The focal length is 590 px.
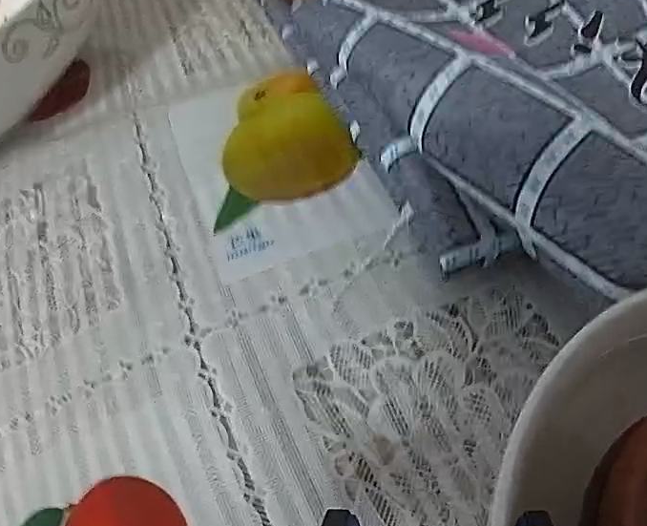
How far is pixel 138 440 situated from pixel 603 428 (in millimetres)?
130

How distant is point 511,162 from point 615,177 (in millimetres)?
27

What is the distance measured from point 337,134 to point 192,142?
58 mm

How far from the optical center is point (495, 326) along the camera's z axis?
0.566ft

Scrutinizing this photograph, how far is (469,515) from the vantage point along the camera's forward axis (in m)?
0.144

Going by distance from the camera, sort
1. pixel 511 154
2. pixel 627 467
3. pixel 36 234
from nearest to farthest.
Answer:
pixel 627 467
pixel 511 154
pixel 36 234

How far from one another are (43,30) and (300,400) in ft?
0.607

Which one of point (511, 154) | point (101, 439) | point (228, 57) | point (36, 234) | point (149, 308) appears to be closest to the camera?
point (511, 154)

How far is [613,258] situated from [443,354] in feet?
0.206

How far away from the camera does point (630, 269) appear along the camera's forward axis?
0.121 metres

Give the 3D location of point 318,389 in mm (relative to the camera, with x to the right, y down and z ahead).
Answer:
(-2, 37, 169)

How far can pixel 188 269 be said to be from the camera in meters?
0.199

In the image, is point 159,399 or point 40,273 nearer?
point 159,399

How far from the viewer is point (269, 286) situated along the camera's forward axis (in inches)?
7.51

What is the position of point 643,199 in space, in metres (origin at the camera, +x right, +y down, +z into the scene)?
(0.073, -0.017, 0.121)

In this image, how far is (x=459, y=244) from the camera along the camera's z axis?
0.169 m

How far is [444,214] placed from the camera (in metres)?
0.172

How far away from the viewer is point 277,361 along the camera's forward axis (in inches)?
6.91

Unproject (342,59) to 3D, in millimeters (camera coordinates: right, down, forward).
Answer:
(4, -70, 194)

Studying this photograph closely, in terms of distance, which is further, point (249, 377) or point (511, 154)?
point (249, 377)

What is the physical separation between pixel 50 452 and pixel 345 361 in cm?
10.0

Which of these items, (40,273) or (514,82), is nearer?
(514,82)

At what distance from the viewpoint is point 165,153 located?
0.230 meters
